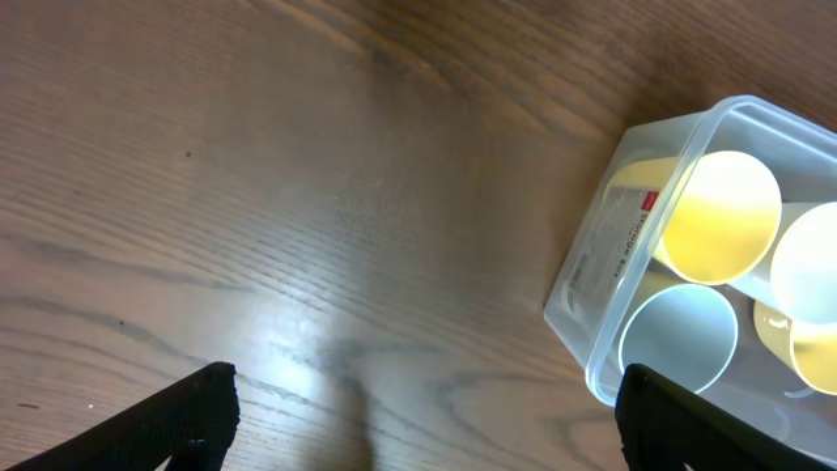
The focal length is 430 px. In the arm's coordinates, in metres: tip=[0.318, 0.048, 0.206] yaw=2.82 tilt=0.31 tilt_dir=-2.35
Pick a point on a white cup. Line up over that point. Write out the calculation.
White cup: at (791, 281)
Going straight down, the gripper lands at: (377, 231)
Offset right in the image ≈ 0.243 m
Offset up in the image ≈ -0.019 m
Image right, in the arm's axes = (cos(yaw), sin(yaw)) = (cos(2.82), sin(2.82)) = (-0.949, 0.316)
Image up, in the arm's axes = (-sin(yaw), cos(yaw)) = (-0.316, -0.949)
Move = offset right × image right + offset up × image up = 0.243 × (-0.949, 0.316) + (-0.019) × (-0.316, -0.949) = (-0.225, 0.095) m
Goal = tip + move = (0.318, 0.048) + (-0.225, 0.095) = (0.093, 0.143) m
Distance to move = √((-0.225)² + 0.095²) = 0.244 m
Lined up already (within 0.02 m)? 0.244 ≥ 0.02, so no
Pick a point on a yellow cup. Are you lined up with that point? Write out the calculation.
Yellow cup: at (801, 342)
Going straight down, the gripper lands at: (377, 231)
Offset right in the image ≈ 0.308 m
Offset up in the image ≈ -0.079 m
Image right, in the arm's axes = (cos(yaw), sin(yaw)) = (cos(2.82), sin(2.82)) = (-0.949, 0.316)
Image up, in the arm's axes = (-sin(yaw), cos(yaw)) = (-0.316, -0.949)
Move = offset right × image right + offset up × image up = 0.308 × (-0.949, 0.316) + (-0.079) × (-0.316, -0.949) = (-0.267, 0.172) m
Goal = tip + move = (0.318, 0.048) + (-0.267, 0.172) = (0.051, 0.220) m
Distance to move = √((-0.267)² + 0.172²) = 0.318 m
Lined up (within 0.02 m)? 0.318 ≥ 0.02, so no
